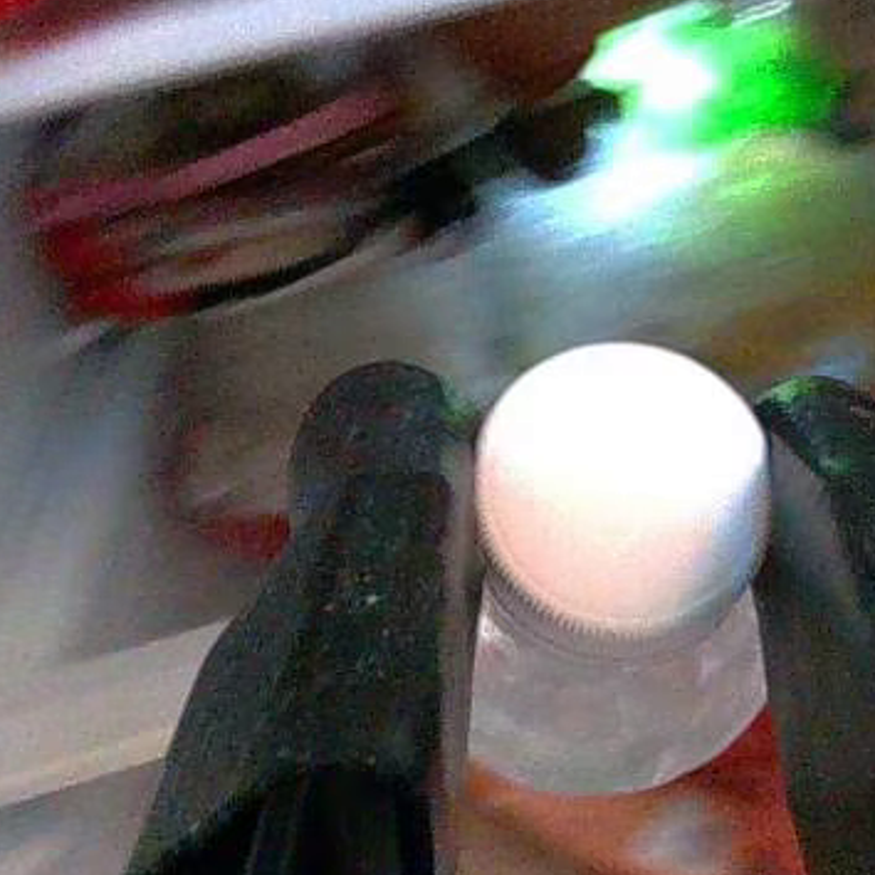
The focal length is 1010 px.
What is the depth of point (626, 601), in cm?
8.3
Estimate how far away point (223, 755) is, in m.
0.060
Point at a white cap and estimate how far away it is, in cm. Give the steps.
Position in the image: (619, 473)
Edges: (614, 344), (630, 645)
Apparent size = √((630 − 614)² + (645 − 344)²) = 301 px
True size ≈ 2.7 cm
Depth = focal length × true size / apparent size = 1010 × 2.7 / 301 = 9.1 cm
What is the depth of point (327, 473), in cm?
8.0
